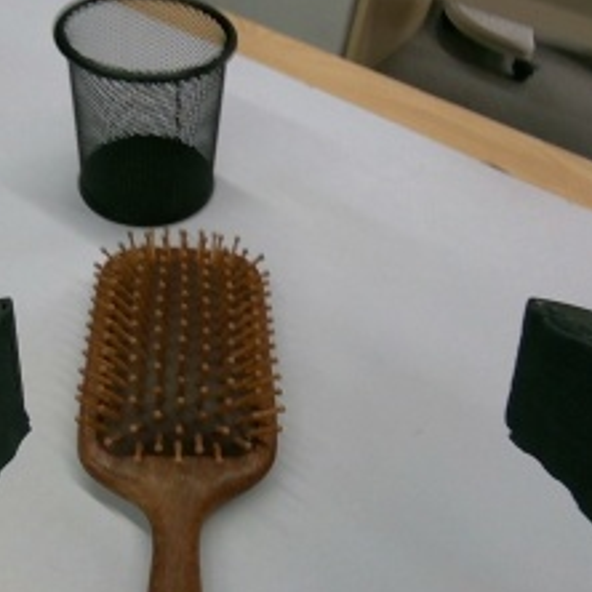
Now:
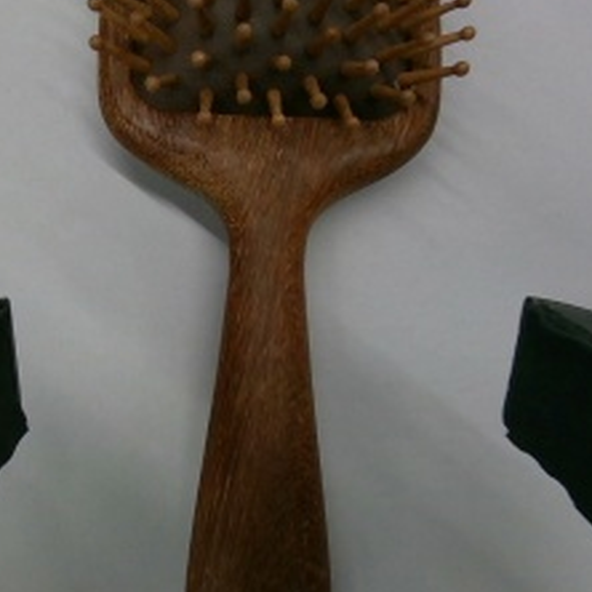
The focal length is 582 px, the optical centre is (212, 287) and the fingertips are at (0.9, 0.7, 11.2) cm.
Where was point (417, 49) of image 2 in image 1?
[261, 415]
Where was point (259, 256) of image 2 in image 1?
[170, 542]
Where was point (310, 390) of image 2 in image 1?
out of view
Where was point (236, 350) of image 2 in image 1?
out of view
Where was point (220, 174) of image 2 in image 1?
[147, 491]
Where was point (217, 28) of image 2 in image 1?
[145, 409]
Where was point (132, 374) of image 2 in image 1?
out of view
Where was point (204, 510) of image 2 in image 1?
out of view
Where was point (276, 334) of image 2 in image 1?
out of view
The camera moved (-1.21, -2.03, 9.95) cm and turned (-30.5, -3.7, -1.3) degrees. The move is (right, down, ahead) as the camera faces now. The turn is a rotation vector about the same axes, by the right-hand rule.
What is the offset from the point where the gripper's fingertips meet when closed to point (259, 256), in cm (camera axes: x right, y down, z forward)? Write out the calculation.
In image 1: (170, 542)
Lens distortion: small
With the camera's turn undone = (170, 542) rotated by (30.5, 3.7, 1.3) degrees = (208, 216)
Parallax in x = 208 - 259 = -51 px
Pixels from centre = 208 - 212 = -4 px
Depth = (focal length × move right - pixels from centre × move ahead) / parallax = (582 × (-1.21) - (-4) × 9.95) / (-51) = (-704.22 - (-39.8)) / (-51) = -664.42 / (-51) = 13.0 cm
Right of the camera = (x - centre x) × depth / focal length = (259 - 212) × 13.0 / 582 = 1.0 cm
Down from the camera = (y - centre y) × depth / focal length = (256 - 287) × 13.0 / 582 = -0.7 cm
From the fingertips = (right, down, depth) - fingertips = (1.0, -0.7, 13.0) - (0.9, 0.7, 11.2) = (0.1, -1.4, 1.8) cm
Is that point where the fingertips would close? no
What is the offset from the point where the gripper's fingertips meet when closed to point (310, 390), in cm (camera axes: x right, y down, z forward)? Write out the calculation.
In image 1: out of view, so can't triangulate
Depth ≈ 12.6 cm
Right of the camera = (x - centre x) × depth / focal length = (310 - 212) × 12.6 / 582 = 2.1 cm
Down from the camera = (y - centre y) × depth / focal length = (390 - 287) × 12.6 / 582 = 2.2 cm
From the fingertips = (right, down, depth) - fingertips = (2.1, 2.2, 12.6) - (0.9, 0.7, 11.2) = (1.2, 1.5, 1.4) cm
Is that point where the fingertips would close? no
